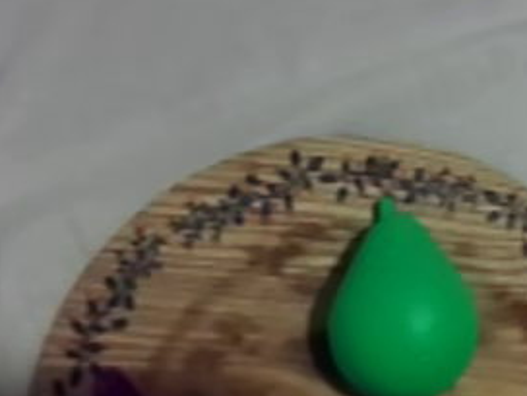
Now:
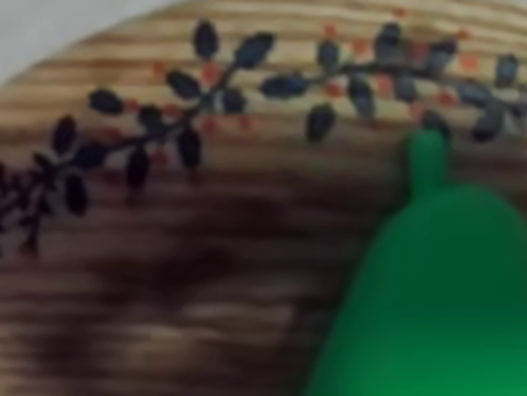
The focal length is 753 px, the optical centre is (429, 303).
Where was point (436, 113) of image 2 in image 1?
[389, 192]
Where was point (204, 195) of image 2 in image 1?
[294, 220]
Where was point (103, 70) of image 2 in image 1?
[251, 167]
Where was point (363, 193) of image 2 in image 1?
[358, 224]
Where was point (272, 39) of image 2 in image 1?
[323, 159]
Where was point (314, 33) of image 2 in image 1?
[340, 157]
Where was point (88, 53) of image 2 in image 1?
[244, 159]
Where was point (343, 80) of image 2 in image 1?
[351, 177]
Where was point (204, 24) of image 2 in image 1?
[294, 151]
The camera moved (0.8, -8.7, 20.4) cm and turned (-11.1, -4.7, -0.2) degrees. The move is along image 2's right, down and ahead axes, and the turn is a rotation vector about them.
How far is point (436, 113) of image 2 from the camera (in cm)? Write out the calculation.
Match in image 1: (389, 192)
Lens distortion: small
With the camera's turn undone = (389, 192) rotated by (11.1, 4.7, 0.2) degrees = (451, 37)
Parallax in y = 37 − 113 = -76 px
Pixels from centre = 37 − 303 = -266 px
Depth = (focal length × move down − pixels from centre × move ahead) / parallax = (753 × (-8.7) − (-266) × 20.4) / (-76) = (-6551.1 − (-5426.4)) / (-76) = -1124.7 / (-76) = 14.8 cm
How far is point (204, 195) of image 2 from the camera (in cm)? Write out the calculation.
Match in image 1: (294, 220)
Lens distortion: too large to triangulate
Depth ≈ 14.6 cm
